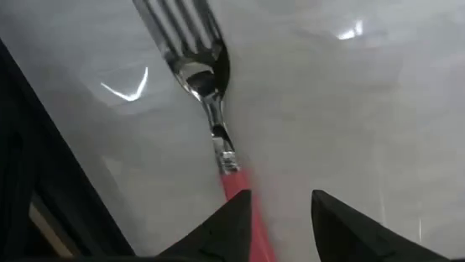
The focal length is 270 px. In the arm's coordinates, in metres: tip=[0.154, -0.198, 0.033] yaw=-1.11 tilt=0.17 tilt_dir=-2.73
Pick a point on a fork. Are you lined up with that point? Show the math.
Fork: at (213, 126)
Spot straight below the gripper: (279, 172)
Error right in the image ≈ -0.030 m
Error up in the image ≈ 0.024 m
Image right, in the arm's axes = (cos(yaw), sin(yaw)) = (cos(-1.11), sin(-1.11)) = (0.445, -0.896)
Image up, in the arm's axes = (-sin(yaw), cos(yaw)) = (0.896, 0.445)
Move = error right × image right + error up × image up = -0.030 × (0.445, -0.896) + 0.024 × (0.896, 0.445) = (0.008, 0.038) m
New position = tip + move = (0.154, -0.198) + (0.008, 0.038) = (0.162, -0.160) m
Distance to move = √(0.008² + 0.038²) = 0.039 m
Lined up (within 0.02 m)? 0.039 ≥ 0.02, so no
